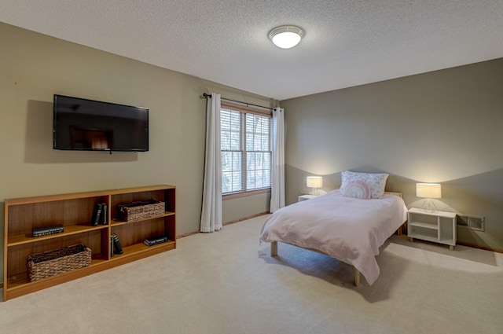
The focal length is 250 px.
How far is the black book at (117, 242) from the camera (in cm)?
295.1
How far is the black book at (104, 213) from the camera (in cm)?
282.2
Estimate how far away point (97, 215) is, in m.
2.79
